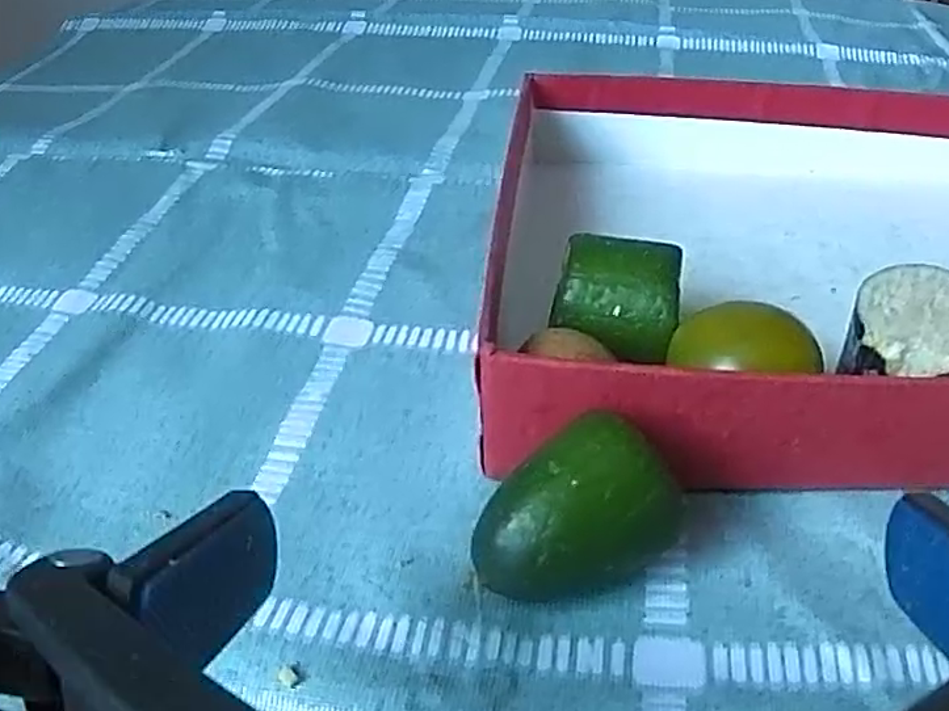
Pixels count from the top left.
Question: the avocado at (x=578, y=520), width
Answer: 2.9 centimeters

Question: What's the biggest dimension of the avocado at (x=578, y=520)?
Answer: 4.1 centimeters

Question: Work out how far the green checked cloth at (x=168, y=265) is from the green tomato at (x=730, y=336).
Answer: 18.3 centimeters

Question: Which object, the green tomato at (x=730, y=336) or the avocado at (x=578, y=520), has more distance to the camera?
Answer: the green tomato

